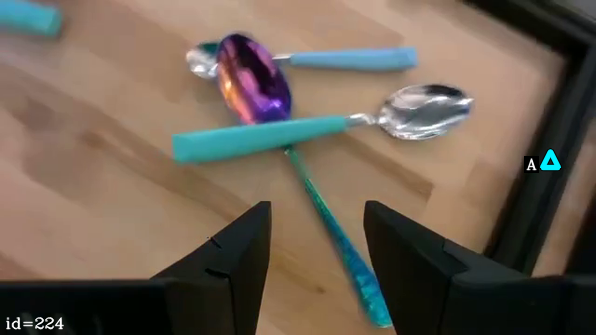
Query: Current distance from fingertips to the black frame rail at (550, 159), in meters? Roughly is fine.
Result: Approximately 0.19 metres.
